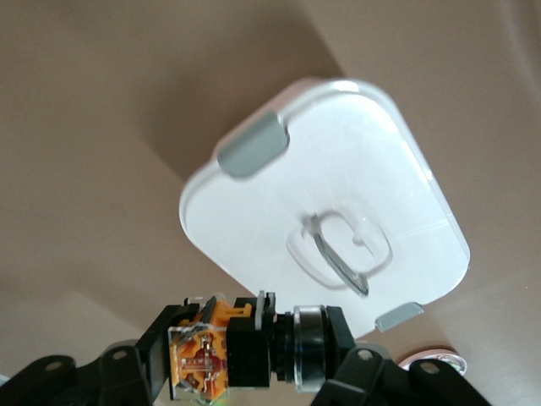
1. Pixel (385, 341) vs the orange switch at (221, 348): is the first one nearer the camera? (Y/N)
N.
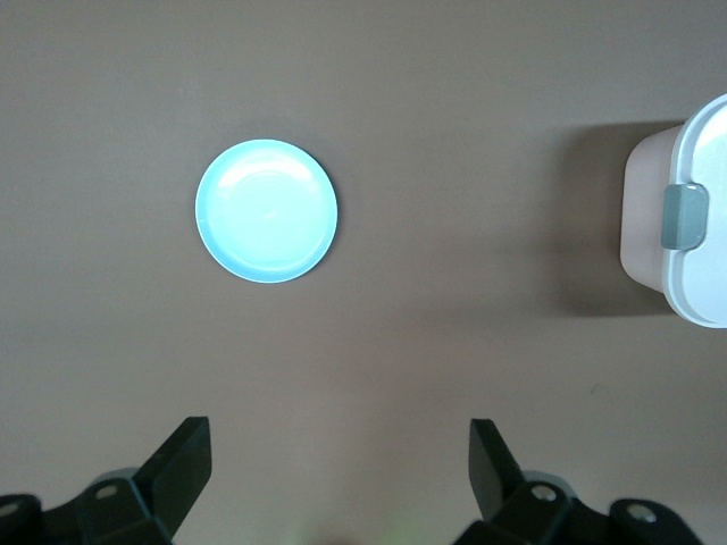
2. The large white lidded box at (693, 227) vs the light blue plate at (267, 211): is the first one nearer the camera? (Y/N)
Y.
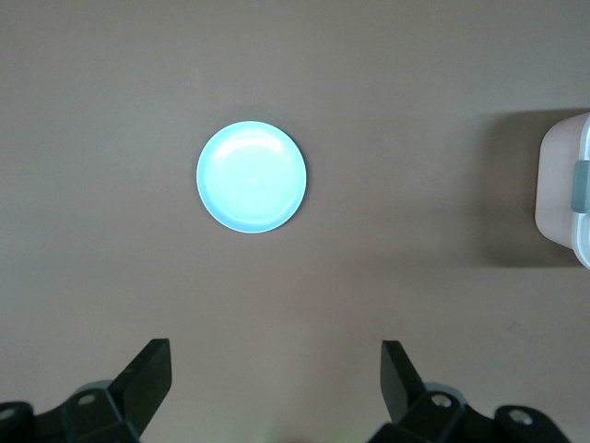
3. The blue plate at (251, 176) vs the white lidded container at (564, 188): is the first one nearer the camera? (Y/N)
N.
